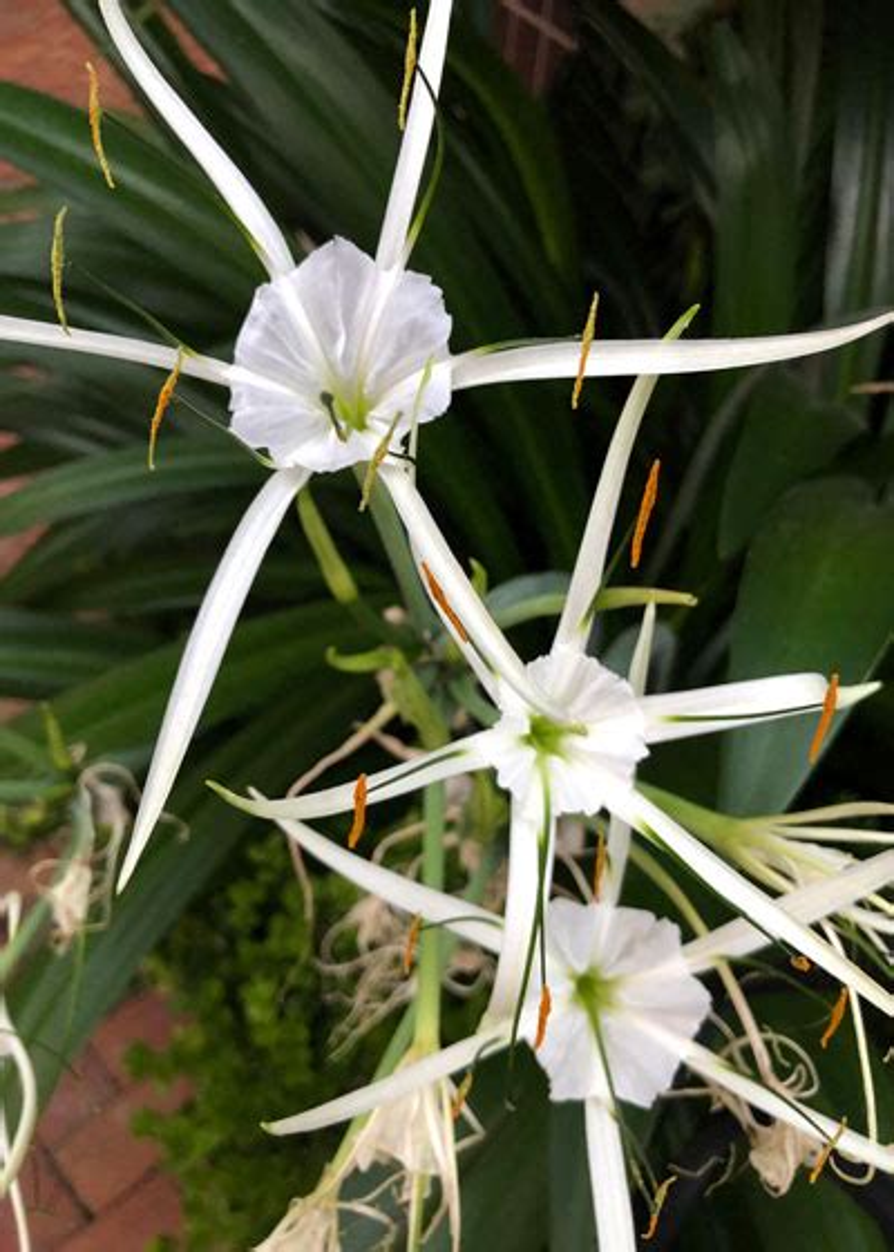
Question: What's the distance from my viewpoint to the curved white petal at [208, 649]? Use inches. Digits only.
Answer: 12.6

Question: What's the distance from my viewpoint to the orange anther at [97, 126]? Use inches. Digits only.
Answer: 12.7

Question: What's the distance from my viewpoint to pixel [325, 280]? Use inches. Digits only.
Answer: 12.9

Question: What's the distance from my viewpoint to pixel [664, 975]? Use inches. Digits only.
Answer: 14.6

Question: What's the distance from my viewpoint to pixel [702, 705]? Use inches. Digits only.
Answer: 13.6

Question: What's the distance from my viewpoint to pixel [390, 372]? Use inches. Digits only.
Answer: 13.2

